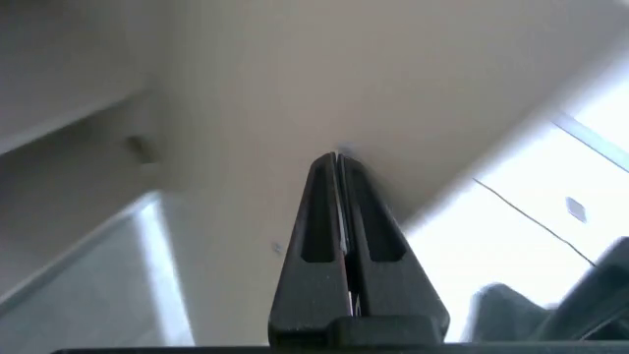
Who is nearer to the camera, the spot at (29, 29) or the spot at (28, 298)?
the spot at (29, 29)
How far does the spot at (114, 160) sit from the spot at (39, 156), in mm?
approximately 131 mm
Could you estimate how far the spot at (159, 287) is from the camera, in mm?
approximately 699 mm
